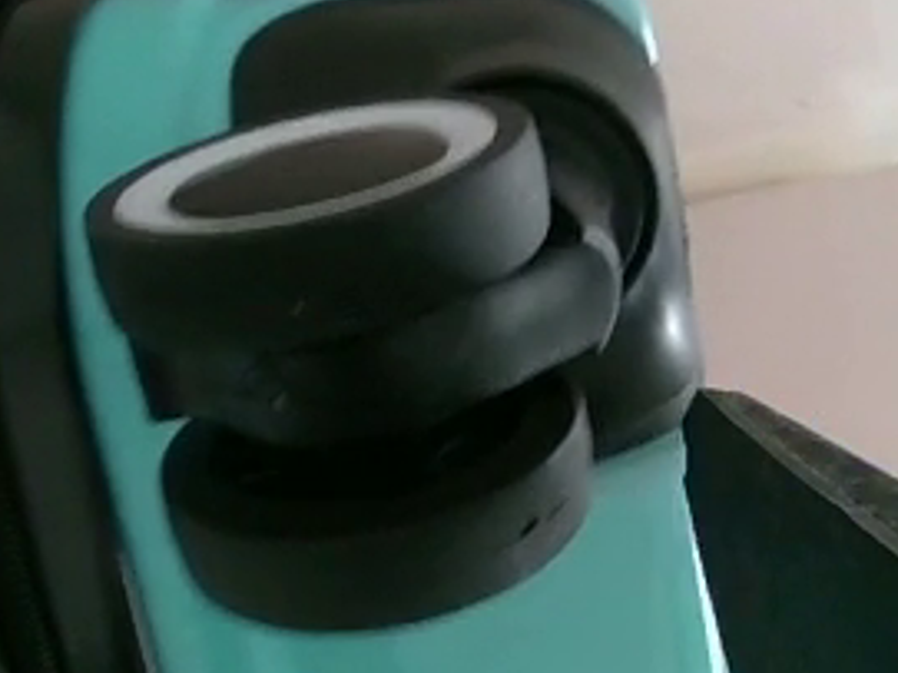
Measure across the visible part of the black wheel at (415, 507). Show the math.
Actual size ≈ 5.0 cm
Opposite edges: (181, 539), (588, 485)
Apparent size = √((588 - 181)² + (539 - 485)²) = 411 px
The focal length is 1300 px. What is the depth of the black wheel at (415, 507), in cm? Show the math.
Distance from the camera = focal length · actual size / apparent size = 1300 · 5.0 / 411 = 15.8 cm
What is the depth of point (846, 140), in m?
0.962
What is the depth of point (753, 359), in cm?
93.0
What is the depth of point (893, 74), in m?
0.859
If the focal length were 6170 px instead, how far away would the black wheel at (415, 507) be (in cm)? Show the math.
Distance from the camera = focal length · actual size / apparent size = 6170 · 5.0 / 411 = 75.1 cm
